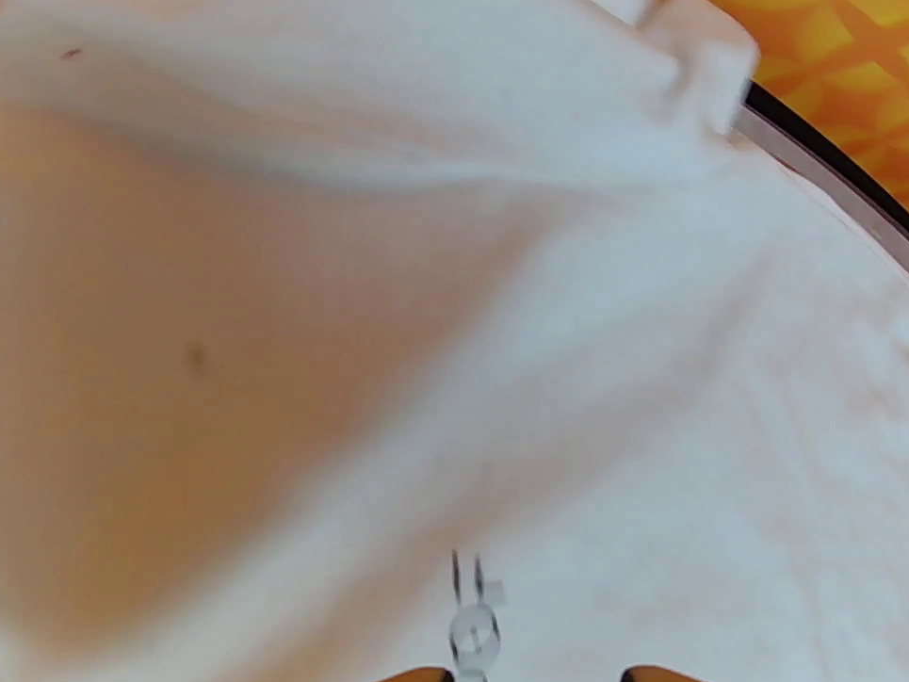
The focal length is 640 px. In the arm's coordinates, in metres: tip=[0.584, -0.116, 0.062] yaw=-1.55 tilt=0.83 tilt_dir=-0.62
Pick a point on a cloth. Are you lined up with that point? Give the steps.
Cloth: at (350, 233)
Spot straight below the gripper: (371, 600)
Error right in the image ≈ -0.007 m
Error up in the image ≈ 0.082 m
Image right, in the arm's axes = (cos(yaw), sin(yaw)) = (cos(-1.55), sin(-1.55)) = (0.021, -1.000)
Image up, in the arm's axes = (-sin(yaw), cos(yaw)) = (1.000, 0.021)
Move = error right * image right + error up * image up = -0.007 * (0.021, -1.000) + 0.082 * (1.000, 0.021) = (0.082, 0.009) m
New position = tip + move = (0.584, -0.116) + (0.082, 0.009) = (0.666, -0.107) m
Length of the move = sqrt(0.082^2 + 0.009^2) = 0.082 m
Lined up (within 0.02 m)? 0.082 >= 0.02, so no
